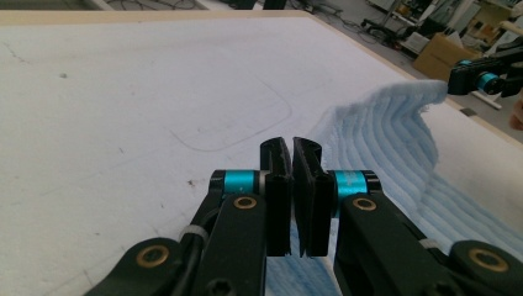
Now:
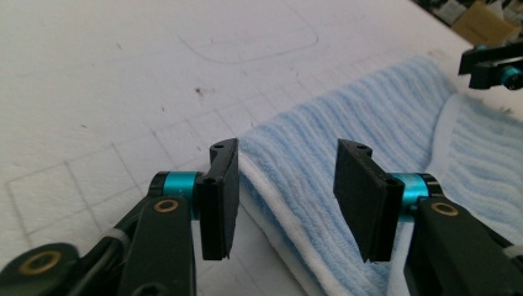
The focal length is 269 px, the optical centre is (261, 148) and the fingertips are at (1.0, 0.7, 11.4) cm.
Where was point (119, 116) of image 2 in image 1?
[126, 219]
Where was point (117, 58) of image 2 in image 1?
[121, 162]
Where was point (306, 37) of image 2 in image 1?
[281, 111]
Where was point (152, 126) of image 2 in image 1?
[154, 224]
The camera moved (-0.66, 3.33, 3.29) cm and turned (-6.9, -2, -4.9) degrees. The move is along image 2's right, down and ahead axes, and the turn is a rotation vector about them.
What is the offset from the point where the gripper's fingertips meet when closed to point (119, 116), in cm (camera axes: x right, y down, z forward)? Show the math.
Same point in image 1: (126, 219)
Lens distortion: small
Corrected for the turn = (126, 219) rotated by (6.9, 2, 4.9) degrees = (136, 174)
Parallax in y = 174 - 116 = 58 px
Pixels from centre = 174 - 148 = 26 px
Depth = (focal length * move down - pixels from centre * move ahead) / parallax = (269 * 3.33 - 26 * 3.29) / 58 = (895.77 - 85.54) / 58 = 810.23 / 58 = 14.0 cm
Right of the camera = (x - centre x) * depth / focal length = (119 - 261) * 14.0 / 269 = -7.4 cm
Down from the camera = (y - centre y) * depth / focal length = (116 - 148) * 14.0 / 269 = -1.7 cm
From the fingertips = (right, down, depth) - fingertips = (-7.4, -1.7, 14.0) - (1.0, 0.7, 11.4) = (-8.4, -2.4, 2.6) cm
Would the fingertips close on that exact spot? no
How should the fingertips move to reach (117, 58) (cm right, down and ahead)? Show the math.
Same point in image 1: (121, 162)
Lens distortion: small
Corrected for the turn = (121, 162) rotated by (6.9, 2, 4.9) degrees = (133, 118)
Parallax in y = 118 - 58 = 60 px
Pixels from centre = 118 - 148 = -30 px
Depth = (focal length * move down - pixels from centre * move ahead) / parallax = (269 * 3.33 - (-30) * 3.29) / 60 = (895.77 - (-98.7)) / 60 = 994.47 / 60 = 16.6 cm
Right of the camera = (x - centre x) * depth / focal length = (117 - 261) * 16.6 / 269 = -8.9 cm
Down from the camera = (y - centre y) * depth / focal length = (58 - 148) * 16.6 / 269 = -5.6 cm
From the fingertips = (right, down, depth) - fingertips = (-8.9, -5.6, 16.6) - (1.0, 0.7, 11.4) = (-9.9, -6.3, 5.2) cm
Would the fingertips close on that exact spot? no
